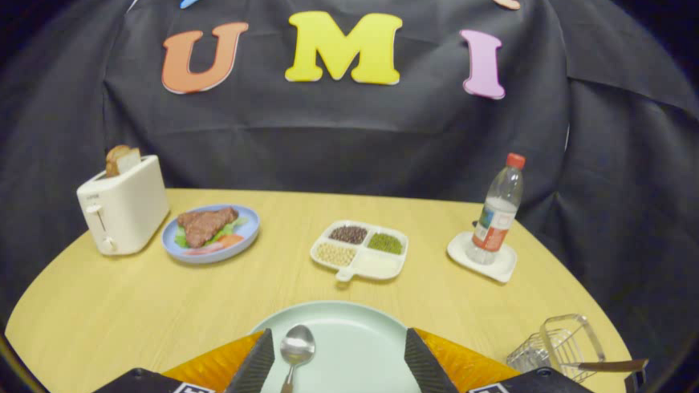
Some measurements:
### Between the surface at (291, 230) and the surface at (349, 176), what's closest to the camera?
Closer: the surface at (291, 230)

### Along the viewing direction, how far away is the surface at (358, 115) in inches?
29.7 inches from the camera.

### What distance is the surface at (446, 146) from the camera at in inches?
That's 31.7 inches.

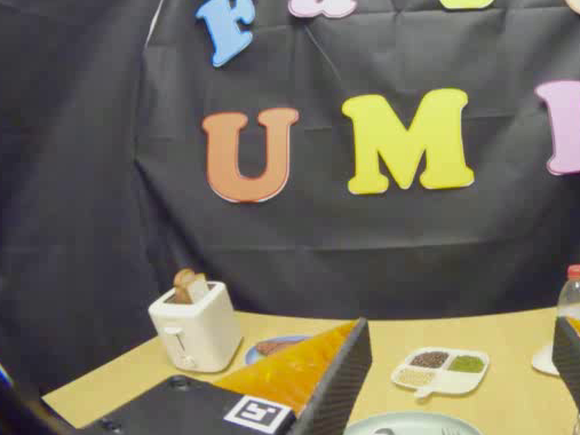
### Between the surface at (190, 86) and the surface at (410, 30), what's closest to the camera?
Closer: the surface at (410, 30)

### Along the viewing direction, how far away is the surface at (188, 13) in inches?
44.5 inches from the camera.

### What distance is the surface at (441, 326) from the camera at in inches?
That's 30.9 inches.

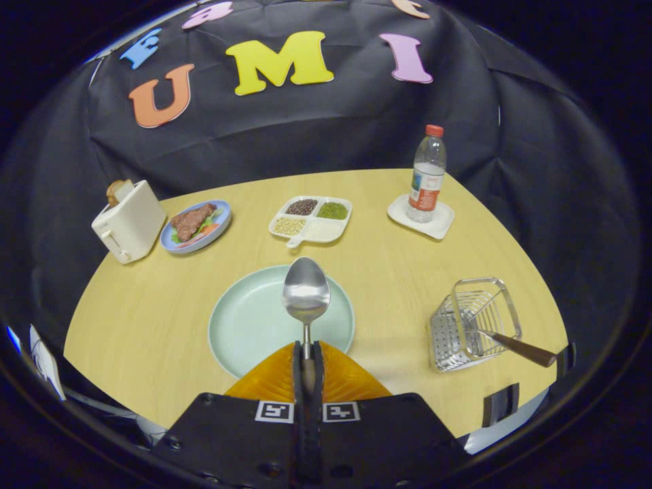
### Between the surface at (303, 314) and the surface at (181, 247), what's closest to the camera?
Closer: the surface at (303, 314)

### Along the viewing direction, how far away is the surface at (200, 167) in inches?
27.6 inches from the camera.

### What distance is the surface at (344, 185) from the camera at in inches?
That's 24.0 inches.

